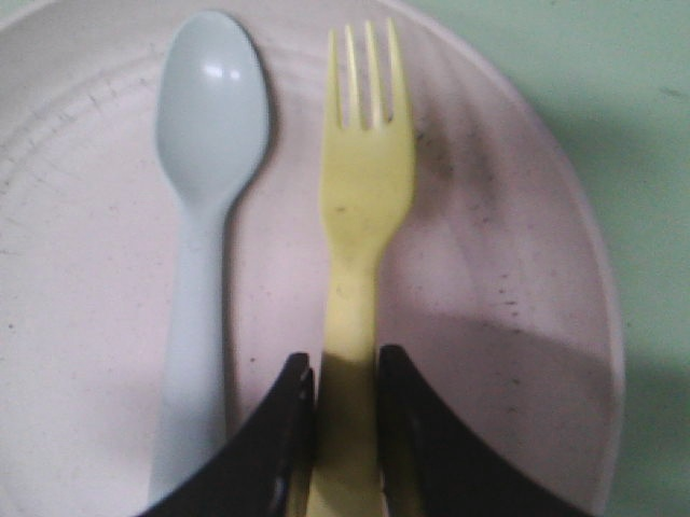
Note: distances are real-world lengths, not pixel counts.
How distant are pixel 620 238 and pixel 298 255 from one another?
91mm

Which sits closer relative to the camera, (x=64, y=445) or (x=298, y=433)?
(x=298, y=433)

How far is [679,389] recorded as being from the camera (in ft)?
0.473

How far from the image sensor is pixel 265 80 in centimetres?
15.6

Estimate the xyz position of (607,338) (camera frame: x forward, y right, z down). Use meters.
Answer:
(0.123, 0.061, 0.021)

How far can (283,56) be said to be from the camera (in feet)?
0.503

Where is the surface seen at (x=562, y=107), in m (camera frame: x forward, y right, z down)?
(0.157, 0.065, -0.041)

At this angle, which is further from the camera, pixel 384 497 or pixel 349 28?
pixel 349 28

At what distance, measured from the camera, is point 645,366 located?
14.5 cm

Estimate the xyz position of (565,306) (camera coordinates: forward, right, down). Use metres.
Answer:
(0.132, 0.055, 0.015)

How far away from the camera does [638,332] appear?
0.482ft

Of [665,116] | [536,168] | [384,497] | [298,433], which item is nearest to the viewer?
[298,433]

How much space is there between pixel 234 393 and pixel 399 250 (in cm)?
6.1

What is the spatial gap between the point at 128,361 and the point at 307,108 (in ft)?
0.291

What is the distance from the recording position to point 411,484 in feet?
0.239

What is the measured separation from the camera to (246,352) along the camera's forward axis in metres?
0.150

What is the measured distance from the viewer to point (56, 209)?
0.512ft

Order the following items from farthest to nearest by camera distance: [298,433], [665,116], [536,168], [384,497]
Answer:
[665,116] → [536,168] → [384,497] → [298,433]

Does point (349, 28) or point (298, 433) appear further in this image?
point (349, 28)

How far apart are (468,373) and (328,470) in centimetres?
5.6

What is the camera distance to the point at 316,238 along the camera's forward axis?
152 millimetres

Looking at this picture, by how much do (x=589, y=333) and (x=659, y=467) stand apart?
0.048 meters

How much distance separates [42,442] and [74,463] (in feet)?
0.036
